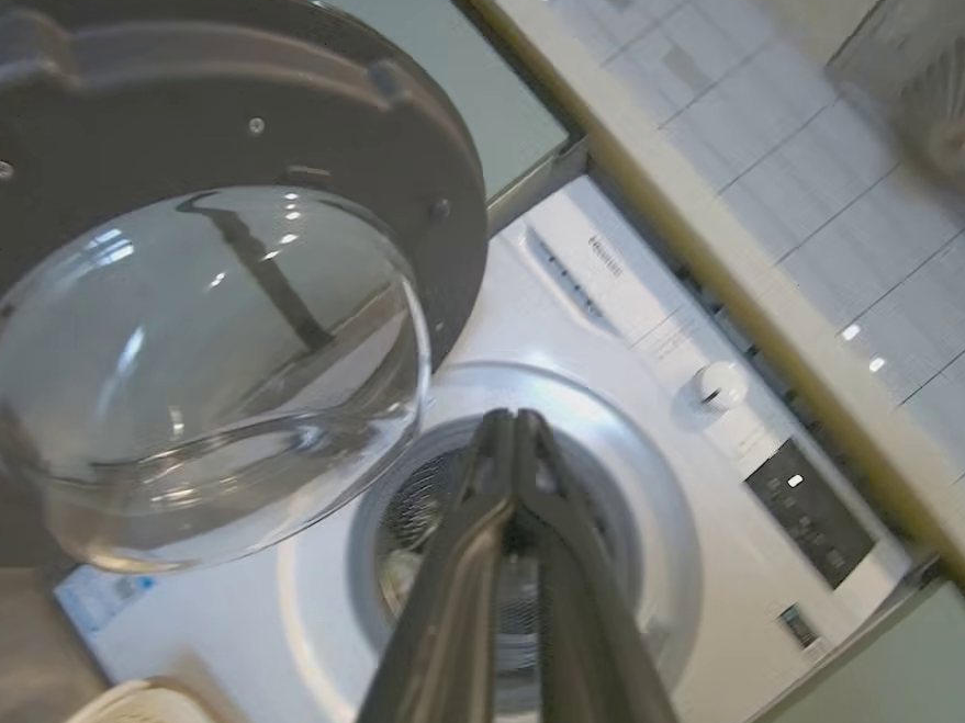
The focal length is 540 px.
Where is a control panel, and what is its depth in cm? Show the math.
Position in the image: (808, 509)
Opposite edges: (768, 459), (856, 567)
Span in pixels = √((856 − 768)² + (567 − 459)²) = 139 px
Actual span ≈ 14.5 cm
Depth = focal length × actual span / span in pixels = 540 × 14.5 / 139 = 56.3 cm
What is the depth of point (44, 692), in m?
0.57
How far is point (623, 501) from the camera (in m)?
0.59
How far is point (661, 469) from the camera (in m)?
0.59
